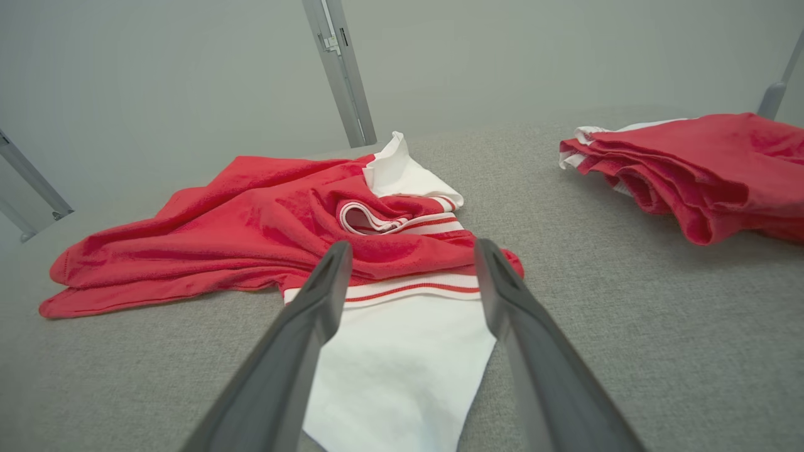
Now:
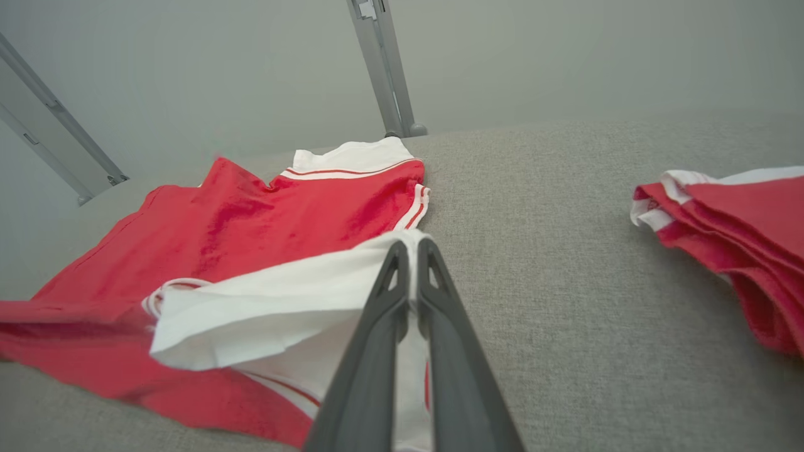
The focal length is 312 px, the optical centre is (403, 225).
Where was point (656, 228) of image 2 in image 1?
[576, 165]
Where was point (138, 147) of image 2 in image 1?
[92, 179]
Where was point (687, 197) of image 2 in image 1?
[592, 140]
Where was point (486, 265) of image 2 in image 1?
[464, 207]
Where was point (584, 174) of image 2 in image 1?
[525, 149]
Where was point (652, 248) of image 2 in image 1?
[576, 183]
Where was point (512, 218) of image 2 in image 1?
[478, 178]
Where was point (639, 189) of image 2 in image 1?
[563, 143]
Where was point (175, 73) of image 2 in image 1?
[141, 103]
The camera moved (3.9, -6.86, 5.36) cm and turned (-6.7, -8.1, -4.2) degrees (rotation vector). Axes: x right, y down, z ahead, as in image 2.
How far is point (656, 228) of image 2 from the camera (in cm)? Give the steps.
Match in image 1: (576, 165)
Lens distortion: small
With the camera's turn undone = (576, 165) rotated by (6.7, 8.1, 4.2) degrees = (652, 134)
Parallax in y = 134 - 228 = -94 px
Pixels from centre = 134 - 225 = -91 px
Depth = (focal length * move down - pixels from centre * move ahead) / parallax = (312 * (-6.86) - (-91) * 5.36) / (-94) = (-2140.32 - (-487.76)) / (-94) = -1652.56 / (-94) = 17.6 cm
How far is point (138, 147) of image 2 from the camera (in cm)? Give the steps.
Match in image 1: (92, 179)
Lens distortion: too large to triangulate
Estimated depth: about 95.6 cm
